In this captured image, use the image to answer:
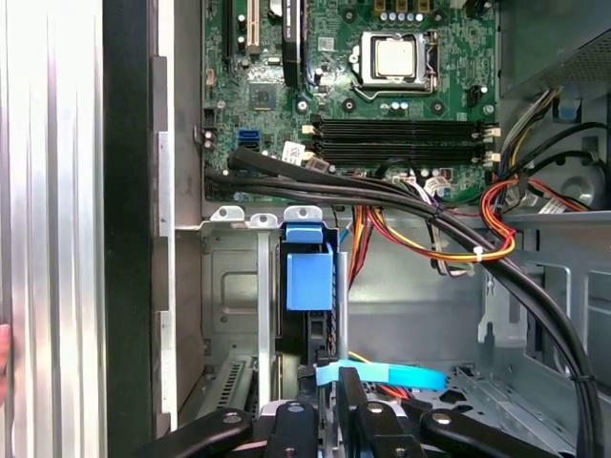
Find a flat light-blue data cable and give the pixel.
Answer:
(382, 375)

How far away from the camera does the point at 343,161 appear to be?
308 mm

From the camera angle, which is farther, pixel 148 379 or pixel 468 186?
pixel 468 186

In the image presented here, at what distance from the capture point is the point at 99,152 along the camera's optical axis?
322 mm

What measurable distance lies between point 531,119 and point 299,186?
208 mm

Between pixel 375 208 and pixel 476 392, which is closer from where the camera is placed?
pixel 375 208

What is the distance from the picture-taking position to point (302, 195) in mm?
242

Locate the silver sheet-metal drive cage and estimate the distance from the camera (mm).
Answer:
(239, 285), 325 mm

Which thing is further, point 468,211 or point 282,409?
point 468,211

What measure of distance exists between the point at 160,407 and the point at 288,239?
91 millimetres

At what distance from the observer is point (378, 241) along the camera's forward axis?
1.094 feet

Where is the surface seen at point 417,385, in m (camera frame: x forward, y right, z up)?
(0.169, 0.050, -0.069)

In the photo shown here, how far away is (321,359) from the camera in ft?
0.572

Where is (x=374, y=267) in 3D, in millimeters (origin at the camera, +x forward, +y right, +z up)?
(333, 61, -30)

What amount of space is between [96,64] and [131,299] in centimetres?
26.4

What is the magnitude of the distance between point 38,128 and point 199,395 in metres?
0.261

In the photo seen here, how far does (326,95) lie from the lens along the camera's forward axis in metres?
0.313

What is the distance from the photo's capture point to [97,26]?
1.052 feet

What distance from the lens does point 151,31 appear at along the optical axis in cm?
15.3

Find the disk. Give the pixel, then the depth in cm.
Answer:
[307, 329], 17.8 cm
